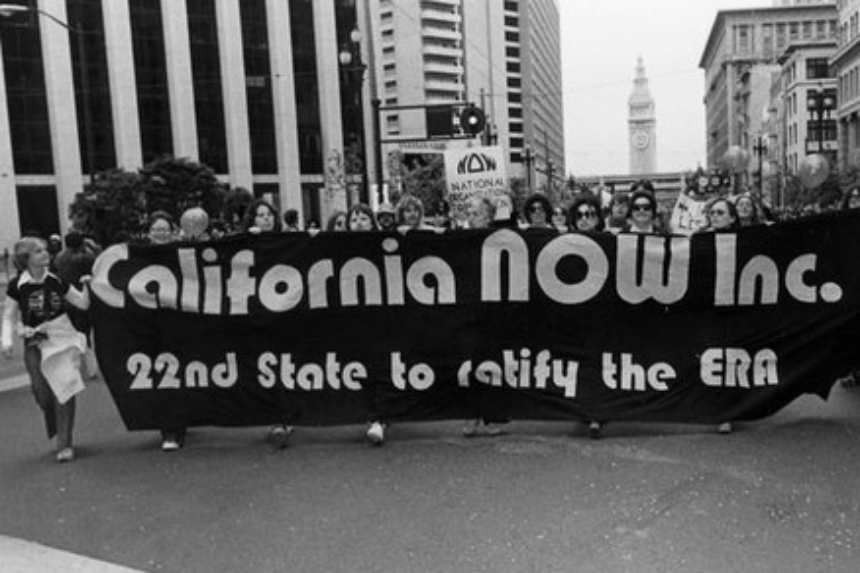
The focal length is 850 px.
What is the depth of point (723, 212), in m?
6.428
